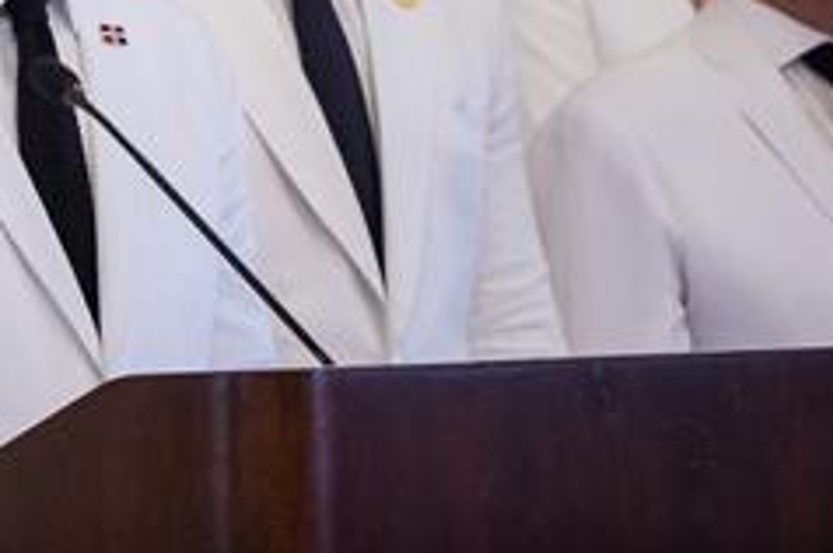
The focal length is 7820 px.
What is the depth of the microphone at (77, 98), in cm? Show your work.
Opposite edges: (31, 57), (333, 359)
True size parallel to the image plane ≈ 35.4 cm
Size in pixels = sqrt((333 - 31)^2 + (359 - 57)^2) = 427 px
Depth = focal length * true size / size in pixels = 7820 * 35.4 / 427 = 648.3 cm
